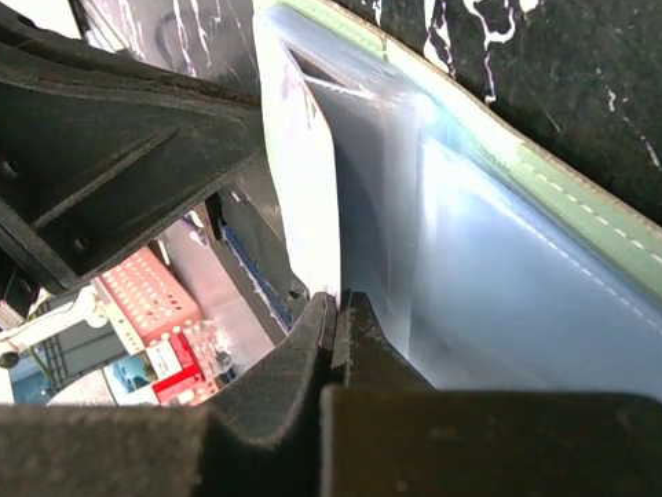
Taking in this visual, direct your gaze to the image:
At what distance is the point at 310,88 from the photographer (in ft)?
0.46

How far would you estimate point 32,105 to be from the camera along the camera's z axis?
0.546 ft

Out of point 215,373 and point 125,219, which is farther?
point 215,373

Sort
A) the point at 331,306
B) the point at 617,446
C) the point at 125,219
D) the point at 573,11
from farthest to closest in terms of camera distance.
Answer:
the point at 125,219
the point at 331,306
the point at 573,11
the point at 617,446

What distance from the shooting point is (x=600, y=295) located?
0.09 metres

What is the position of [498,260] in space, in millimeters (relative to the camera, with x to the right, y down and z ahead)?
(31, 2, 109)

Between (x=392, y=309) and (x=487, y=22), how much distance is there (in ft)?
0.26

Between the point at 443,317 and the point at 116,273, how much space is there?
771mm

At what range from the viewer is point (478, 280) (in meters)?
0.12

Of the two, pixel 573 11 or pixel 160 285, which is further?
pixel 160 285

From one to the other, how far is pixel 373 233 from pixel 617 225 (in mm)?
71

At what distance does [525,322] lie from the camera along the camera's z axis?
0.11m

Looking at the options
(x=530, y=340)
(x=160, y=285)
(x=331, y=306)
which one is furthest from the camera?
(x=160, y=285)

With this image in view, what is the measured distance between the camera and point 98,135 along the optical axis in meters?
0.18

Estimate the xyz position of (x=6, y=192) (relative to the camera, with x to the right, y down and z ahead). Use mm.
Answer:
(-88, -15, 167)

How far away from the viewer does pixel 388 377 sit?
8.7cm

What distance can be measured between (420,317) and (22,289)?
0.12m

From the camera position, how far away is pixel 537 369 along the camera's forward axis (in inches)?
4.33

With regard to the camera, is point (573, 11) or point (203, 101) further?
point (203, 101)

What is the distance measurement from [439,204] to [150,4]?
0.27m

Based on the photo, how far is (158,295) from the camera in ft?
2.61

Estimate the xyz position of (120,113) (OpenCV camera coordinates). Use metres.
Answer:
(-0.060, -0.039, 0.175)

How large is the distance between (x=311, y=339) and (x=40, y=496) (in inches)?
3.01
